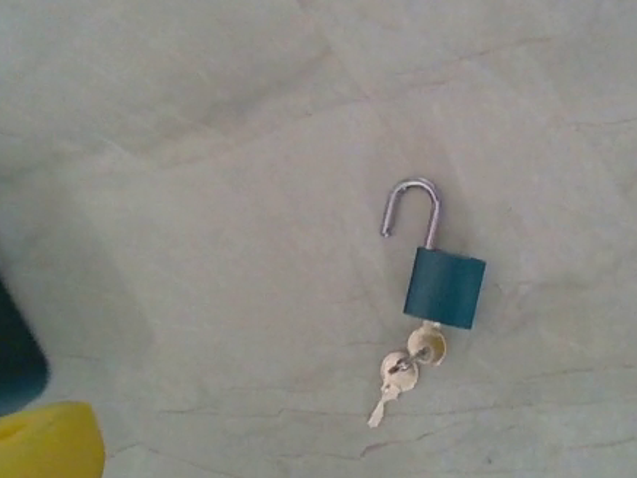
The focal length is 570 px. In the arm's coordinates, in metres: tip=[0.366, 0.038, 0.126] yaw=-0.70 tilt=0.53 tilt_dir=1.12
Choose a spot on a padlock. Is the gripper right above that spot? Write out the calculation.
Padlock: at (443, 293)
Where the gripper would land: (428, 328)
Gap right in the image ≈ 0.005 m
Gap up in the image ≈ 0.014 m
Image right, in the arm's axes = (cos(yaw), sin(yaw)) = (cos(-0.70), sin(-0.70)) = (0.765, -0.644)
Image up, in the arm's axes = (-sin(yaw), cos(yaw)) = (0.644, 0.765)
Move = gap right × image right + gap up × image up = 0.005 × (0.765, -0.644) + 0.014 × (0.644, 0.765) = (0.013, 0.007) m
New position = tip + move = (0.366, 0.038) + (0.013, 0.007) = (0.379, 0.045) m
Length of the move = √(0.013² + 0.007²) = 0.015 m
Lined up (within 0.02 m)? 0.015 < 0.02, so yes
